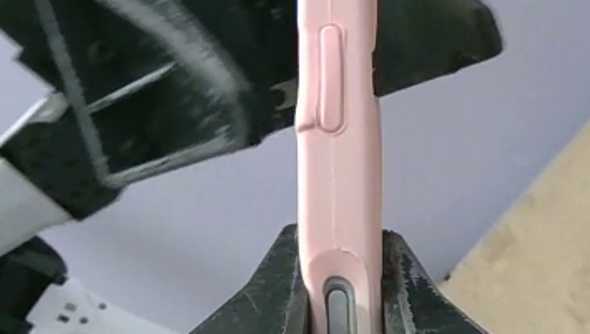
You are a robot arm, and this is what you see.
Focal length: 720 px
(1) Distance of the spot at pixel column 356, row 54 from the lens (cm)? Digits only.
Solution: 11.2
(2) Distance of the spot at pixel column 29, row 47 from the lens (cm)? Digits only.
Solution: 33.3
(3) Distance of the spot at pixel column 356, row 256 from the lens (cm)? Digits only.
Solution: 10.4
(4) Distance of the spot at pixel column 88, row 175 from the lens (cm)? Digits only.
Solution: 36.6
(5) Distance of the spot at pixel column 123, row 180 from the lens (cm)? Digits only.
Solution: 21.4
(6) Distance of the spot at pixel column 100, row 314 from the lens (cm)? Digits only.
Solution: 54.9
